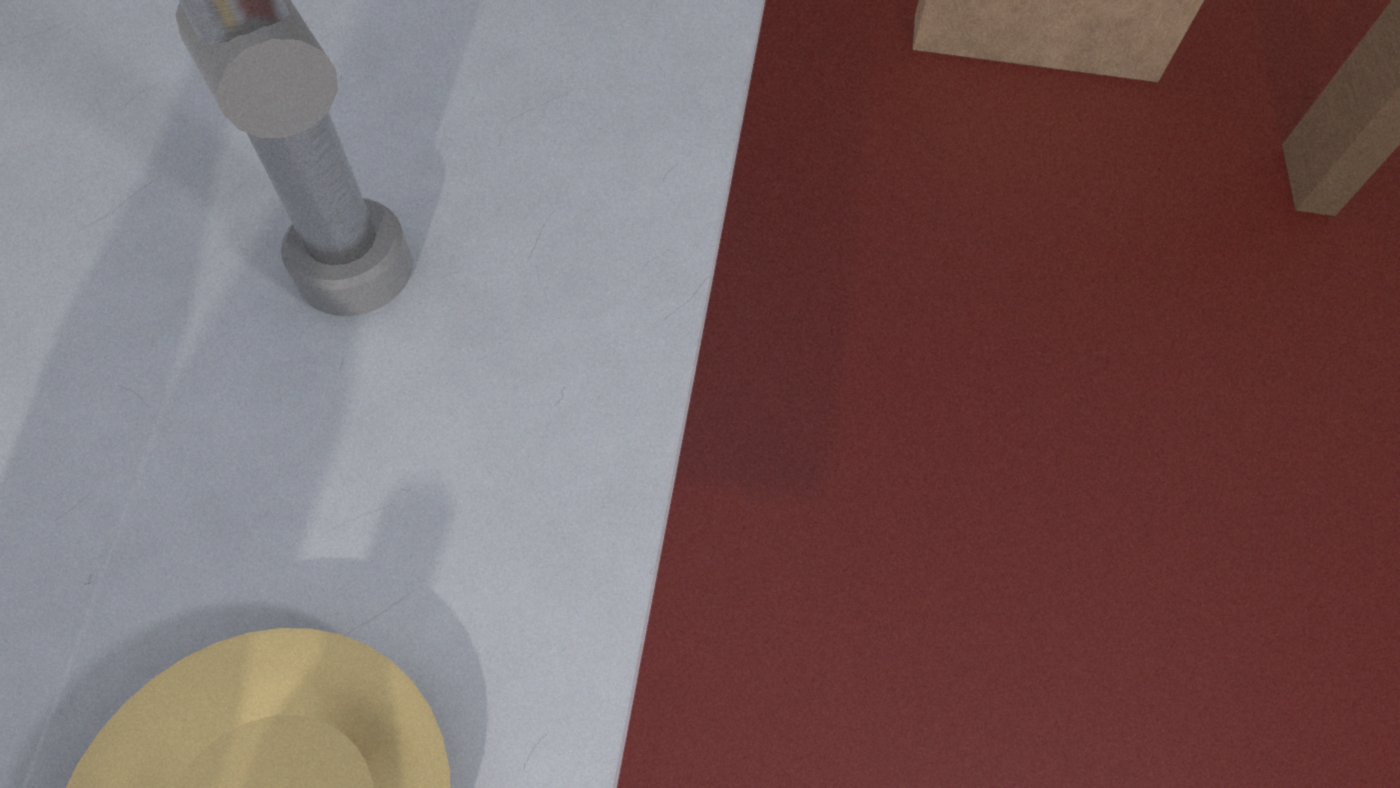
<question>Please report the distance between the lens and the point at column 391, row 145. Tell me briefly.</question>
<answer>Depth: 67.6 centimeters.</answer>
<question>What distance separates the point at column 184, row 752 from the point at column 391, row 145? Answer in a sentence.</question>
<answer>The distance is about 40.7 centimeters.</answer>
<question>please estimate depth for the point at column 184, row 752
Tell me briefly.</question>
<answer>Looks like 46.4 centimeters.</answer>
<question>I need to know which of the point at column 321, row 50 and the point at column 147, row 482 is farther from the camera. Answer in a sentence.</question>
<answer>The point at column 147, row 482 is the more distant one.</answer>
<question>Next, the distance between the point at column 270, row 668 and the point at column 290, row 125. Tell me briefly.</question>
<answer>roughly 26.8 centimeters</answer>
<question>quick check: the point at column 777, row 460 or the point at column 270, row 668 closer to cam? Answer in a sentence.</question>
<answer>The point at column 270, row 668 is closer.</answer>
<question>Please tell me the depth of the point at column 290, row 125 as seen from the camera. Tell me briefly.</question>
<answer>47.4 centimeters.</answer>
